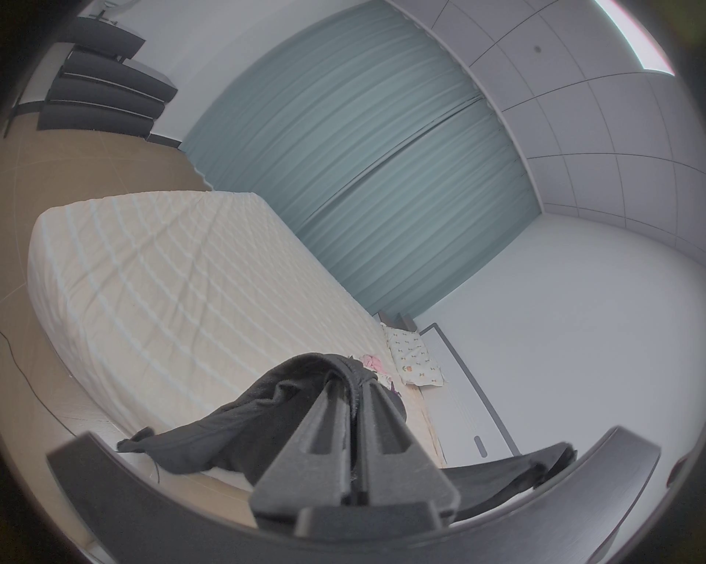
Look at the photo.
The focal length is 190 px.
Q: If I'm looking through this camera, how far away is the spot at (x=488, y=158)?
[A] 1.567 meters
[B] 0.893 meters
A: [A] 1.567 meters
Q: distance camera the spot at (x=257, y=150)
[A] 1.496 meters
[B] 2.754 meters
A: [A] 1.496 meters
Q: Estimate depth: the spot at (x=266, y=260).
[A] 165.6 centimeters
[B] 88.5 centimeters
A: [B] 88.5 centimeters
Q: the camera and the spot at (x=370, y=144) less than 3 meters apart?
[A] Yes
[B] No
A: [A] Yes
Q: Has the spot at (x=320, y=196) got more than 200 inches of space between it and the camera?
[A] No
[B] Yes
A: [A] No
